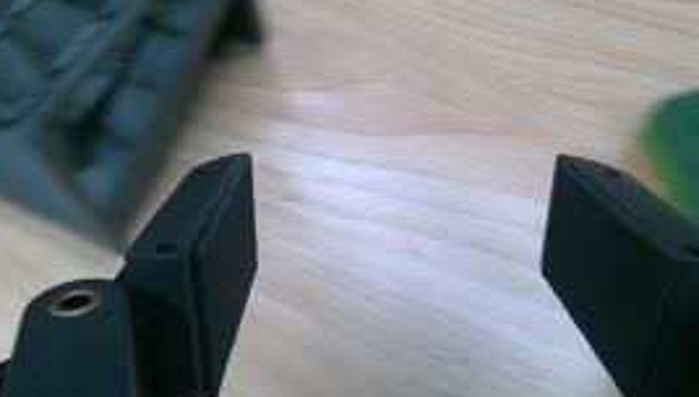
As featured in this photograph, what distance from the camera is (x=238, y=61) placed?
20.9 centimetres

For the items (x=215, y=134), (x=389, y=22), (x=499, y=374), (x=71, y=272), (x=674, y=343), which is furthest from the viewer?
(x=389, y=22)

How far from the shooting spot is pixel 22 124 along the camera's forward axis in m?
0.124

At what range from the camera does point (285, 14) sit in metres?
0.220

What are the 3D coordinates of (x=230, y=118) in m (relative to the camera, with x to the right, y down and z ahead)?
(-0.041, -0.028, 0.196)

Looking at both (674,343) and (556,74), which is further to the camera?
(556,74)

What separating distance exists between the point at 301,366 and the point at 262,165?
0.217ft

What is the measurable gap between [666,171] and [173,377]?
0.143 m

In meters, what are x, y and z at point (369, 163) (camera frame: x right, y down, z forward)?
(0.006, -0.012, 0.184)

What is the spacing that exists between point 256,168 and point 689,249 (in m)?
0.140

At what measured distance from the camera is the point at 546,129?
188 millimetres

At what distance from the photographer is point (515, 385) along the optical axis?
0.490 ft

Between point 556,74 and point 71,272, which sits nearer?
point 71,272

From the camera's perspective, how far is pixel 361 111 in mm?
195

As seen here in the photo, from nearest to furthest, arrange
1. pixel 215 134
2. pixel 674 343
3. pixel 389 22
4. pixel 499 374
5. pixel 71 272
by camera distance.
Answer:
pixel 674 343 < pixel 499 374 < pixel 71 272 < pixel 215 134 < pixel 389 22

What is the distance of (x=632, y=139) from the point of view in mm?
183

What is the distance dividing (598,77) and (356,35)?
0.292ft

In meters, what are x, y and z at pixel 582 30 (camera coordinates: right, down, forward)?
(0.088, -0.063, 0.209)

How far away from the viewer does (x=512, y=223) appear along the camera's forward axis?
0.172 metres

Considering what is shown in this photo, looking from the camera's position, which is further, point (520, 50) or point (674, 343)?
point (520, 50)

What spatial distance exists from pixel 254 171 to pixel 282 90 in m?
0.034

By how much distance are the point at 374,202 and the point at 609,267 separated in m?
0.106

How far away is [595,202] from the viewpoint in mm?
78
